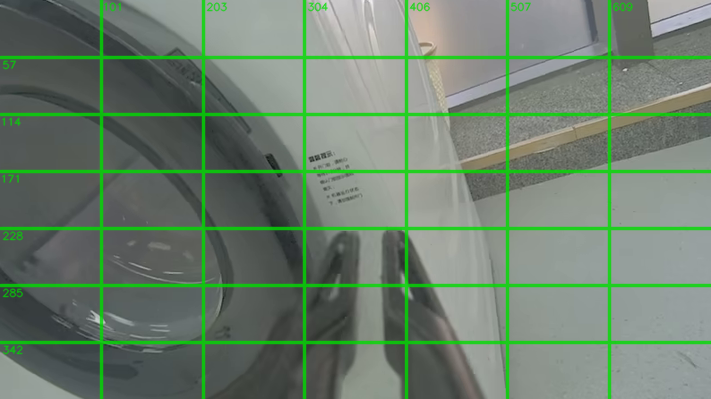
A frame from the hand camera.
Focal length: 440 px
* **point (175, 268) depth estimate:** 46.7 centimetres
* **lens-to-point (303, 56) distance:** 28.6 centimetres
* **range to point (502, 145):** 90.1 centimetres
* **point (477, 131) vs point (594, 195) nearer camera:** point (594, 195)
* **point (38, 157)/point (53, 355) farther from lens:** point (53, 355)
